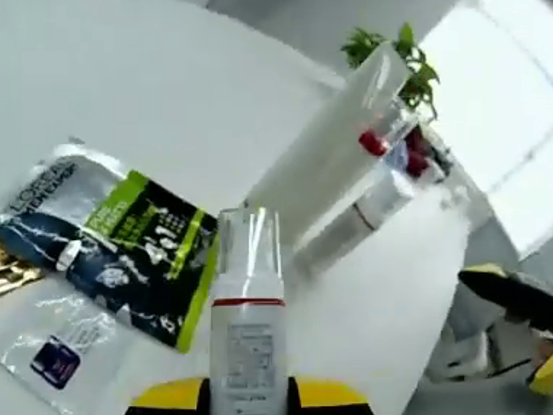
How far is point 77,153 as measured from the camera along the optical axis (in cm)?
20.8

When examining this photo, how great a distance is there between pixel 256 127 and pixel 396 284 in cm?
29.7

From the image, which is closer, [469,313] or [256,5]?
[469,313]

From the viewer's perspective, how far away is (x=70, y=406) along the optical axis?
102 mm

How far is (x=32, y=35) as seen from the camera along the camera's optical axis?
0.273 metres

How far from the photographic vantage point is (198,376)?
0.161 m

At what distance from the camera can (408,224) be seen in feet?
1.993

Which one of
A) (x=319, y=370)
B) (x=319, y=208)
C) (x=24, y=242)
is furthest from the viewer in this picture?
(x=319, y=208)

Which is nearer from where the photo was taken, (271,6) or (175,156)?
(175,156)

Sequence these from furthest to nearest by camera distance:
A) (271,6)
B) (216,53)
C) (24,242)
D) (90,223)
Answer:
(271,6), (216,53), (90,223), (24,242)

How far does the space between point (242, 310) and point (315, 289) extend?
18.9cm

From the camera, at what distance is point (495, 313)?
47.61 inches

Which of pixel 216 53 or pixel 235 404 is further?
pixel 216 53

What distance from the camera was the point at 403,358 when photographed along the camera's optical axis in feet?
0.997

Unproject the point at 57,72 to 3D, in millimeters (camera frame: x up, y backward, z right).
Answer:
(162, -256, -234)

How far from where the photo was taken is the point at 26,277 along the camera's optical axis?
128mm

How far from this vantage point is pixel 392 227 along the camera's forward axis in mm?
527

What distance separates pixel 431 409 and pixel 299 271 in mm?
222

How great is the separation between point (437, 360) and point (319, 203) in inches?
56.05

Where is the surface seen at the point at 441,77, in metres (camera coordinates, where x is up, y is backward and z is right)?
(1.004, -1.947, 1.263)

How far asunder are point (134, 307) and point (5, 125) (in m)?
0.193

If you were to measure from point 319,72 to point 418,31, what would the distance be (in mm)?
1415

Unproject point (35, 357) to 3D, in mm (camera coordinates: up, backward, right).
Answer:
(-73, -106, -121)
